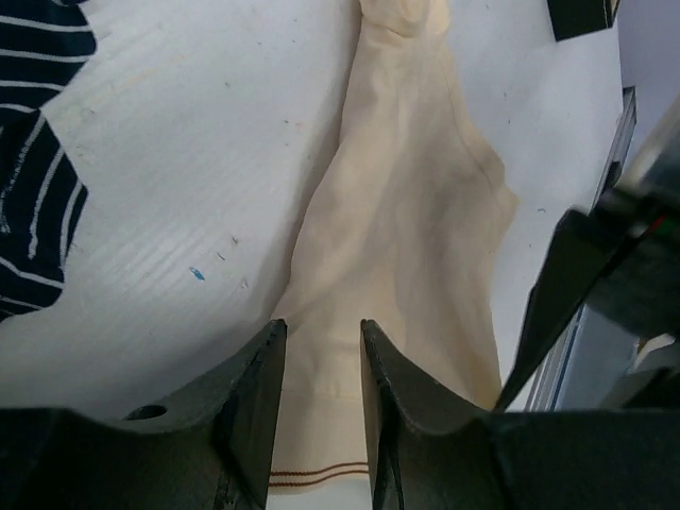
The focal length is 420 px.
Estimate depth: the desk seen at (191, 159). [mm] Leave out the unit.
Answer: 138
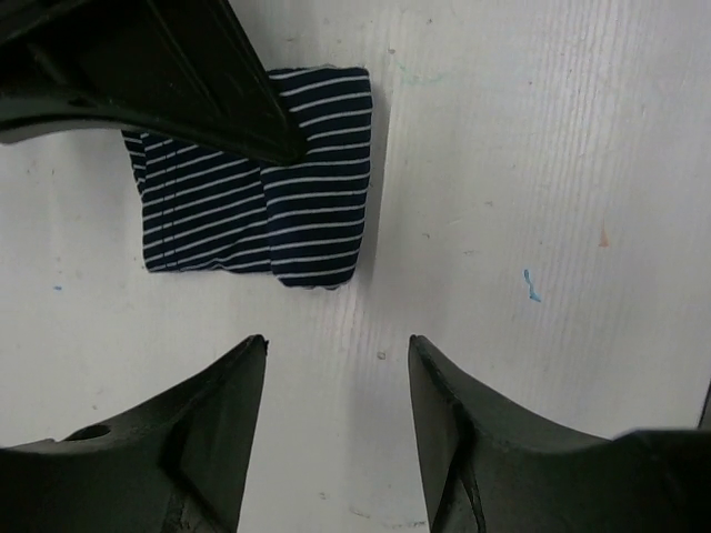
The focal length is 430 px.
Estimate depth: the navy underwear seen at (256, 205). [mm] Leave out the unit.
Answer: 211
